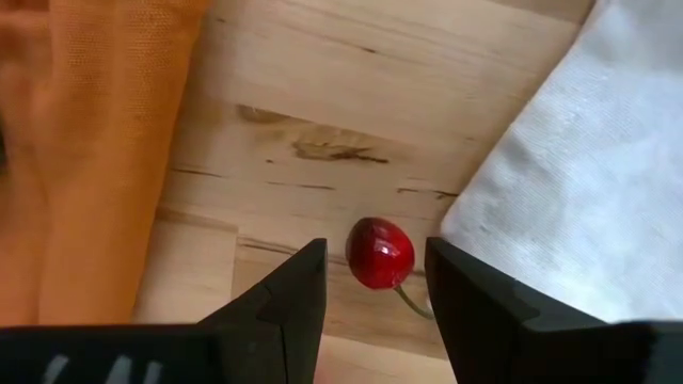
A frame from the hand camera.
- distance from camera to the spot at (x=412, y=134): 0.11 m
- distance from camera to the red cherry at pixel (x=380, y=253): 0.11 m
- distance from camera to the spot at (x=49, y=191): 0.12 m
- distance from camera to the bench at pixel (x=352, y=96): 0.11 m
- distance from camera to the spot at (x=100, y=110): 0.10 m
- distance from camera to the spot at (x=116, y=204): 0.11 m
